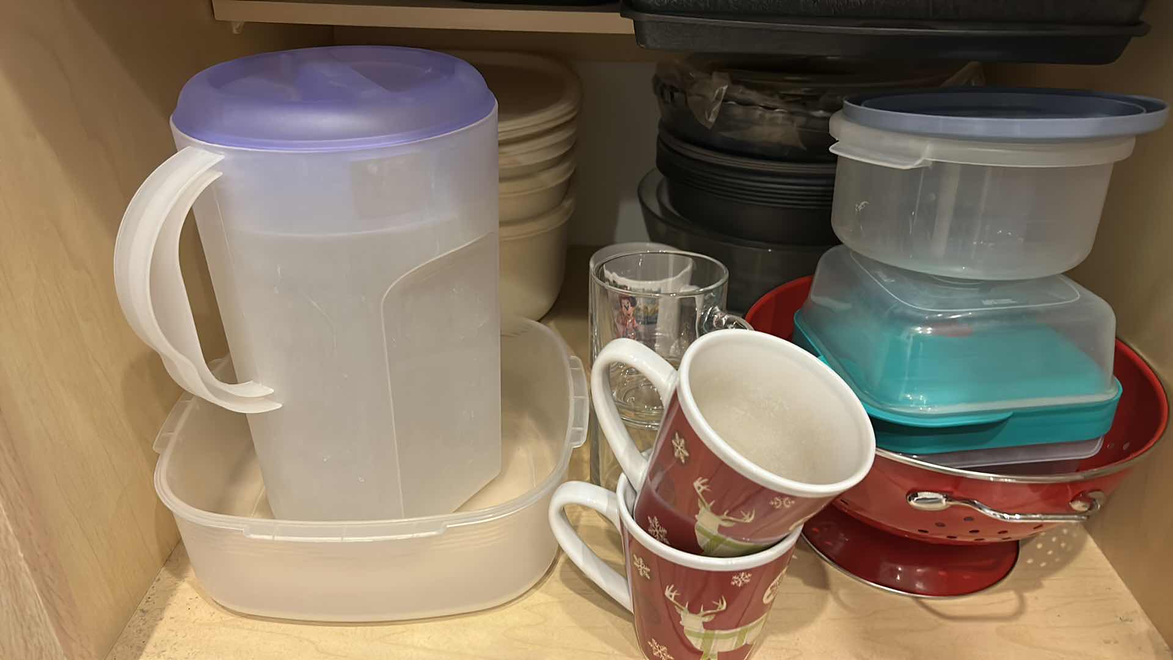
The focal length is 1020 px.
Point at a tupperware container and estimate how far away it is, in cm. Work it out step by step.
Position in the image: (336, 271)
Edge pixels: (286, 53), (388, 514)
Size in the image = sqrt((388 - 286)^2 + (514 - 53)^2) = 472 px
Real size: about 22.6 cm
Depth = focal length * real size / size in the image = 1020 * 22.6 / 472 = 48.8 cm
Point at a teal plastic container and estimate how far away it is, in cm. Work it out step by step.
Position in the image: (963, 355)
Edge pixels: (794, 319), (1120, 390)
Size in the image = sqrt((1120 - 794)^2 + (390 - 319)^2) = 334 px
Real size: about 17.3 cm
Depth = focal length * real size / size in the image = 1020 * 17.3 / 334 = 52.8 cm
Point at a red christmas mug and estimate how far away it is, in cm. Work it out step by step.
Position in the image: (751, 448)
Edge pixels: (603, 434), (873, 445)
Size in the image = sqrt((873 - 603)^2 + (445 - 434)^2) = 270 px
Real size: about 12.2 cm
Depth = focal length * real size / size in the image = 1020 * 12.2 / 270 = 46.1 cm
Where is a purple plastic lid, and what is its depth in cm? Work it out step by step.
Position in the image: (331, 98)
Edge pixels: (176, 107), (488, 90)
Size in the image = sqrt((488 - 176)^2 + (107 - 90)^2) = 312 px
Real size: about 14.4 cm
Depth = focal length * real size / size in the image = 1020 * 14.4 / 312 = 47.1 cm
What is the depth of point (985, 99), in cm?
57.0
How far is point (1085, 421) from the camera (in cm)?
52.8
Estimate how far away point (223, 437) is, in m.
0.628
